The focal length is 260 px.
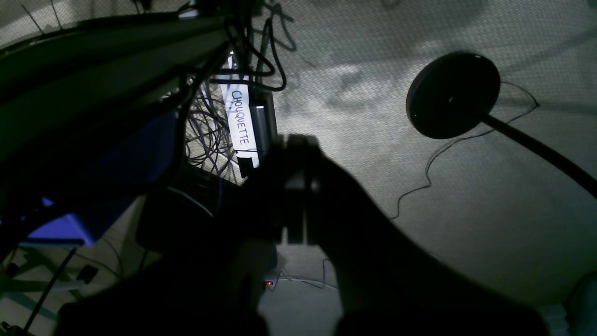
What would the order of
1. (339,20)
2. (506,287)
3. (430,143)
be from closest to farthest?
(339,20), (430,143), (506,287)

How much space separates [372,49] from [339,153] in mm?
280

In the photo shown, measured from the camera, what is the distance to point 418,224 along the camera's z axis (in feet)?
2.881

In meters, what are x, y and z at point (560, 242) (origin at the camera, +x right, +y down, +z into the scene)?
(0.952, 0.271, 0.915)

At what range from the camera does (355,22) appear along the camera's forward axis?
1.808 ft

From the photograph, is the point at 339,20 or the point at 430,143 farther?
the point at 430,143

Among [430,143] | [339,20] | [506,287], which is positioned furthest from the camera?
[506,287]

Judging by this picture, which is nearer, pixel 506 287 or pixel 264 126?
pixel 264 126

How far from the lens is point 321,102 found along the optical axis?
649 millimetres

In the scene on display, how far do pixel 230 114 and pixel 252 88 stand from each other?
0.081 meters

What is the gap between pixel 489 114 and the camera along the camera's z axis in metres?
0.672

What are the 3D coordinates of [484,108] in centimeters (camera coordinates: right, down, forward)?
(47.6, -15.4, 65.4)

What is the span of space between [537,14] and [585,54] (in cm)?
18.3

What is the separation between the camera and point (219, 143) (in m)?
0.672

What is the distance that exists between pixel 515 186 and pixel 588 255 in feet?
1.725

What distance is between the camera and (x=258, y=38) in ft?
1.851

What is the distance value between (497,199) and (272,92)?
790 millimetres

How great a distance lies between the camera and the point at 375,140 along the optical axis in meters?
0.716

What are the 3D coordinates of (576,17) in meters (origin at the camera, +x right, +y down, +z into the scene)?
(0.615, -0.335, 0.552)

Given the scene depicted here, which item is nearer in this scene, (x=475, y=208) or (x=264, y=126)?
(x=264, y=126)

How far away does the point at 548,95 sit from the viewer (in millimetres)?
646

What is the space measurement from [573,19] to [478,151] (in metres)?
0.348

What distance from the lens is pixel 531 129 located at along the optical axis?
2.302 ft
